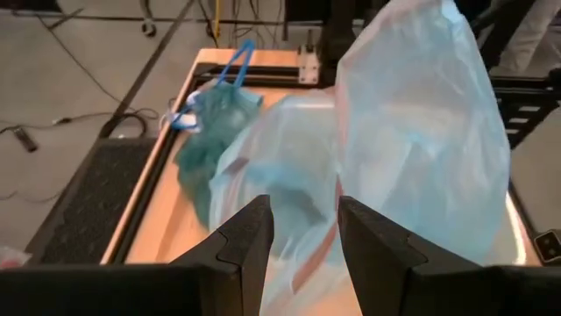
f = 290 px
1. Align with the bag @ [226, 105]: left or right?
Left.
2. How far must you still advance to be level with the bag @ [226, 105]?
37.1 centimetres.
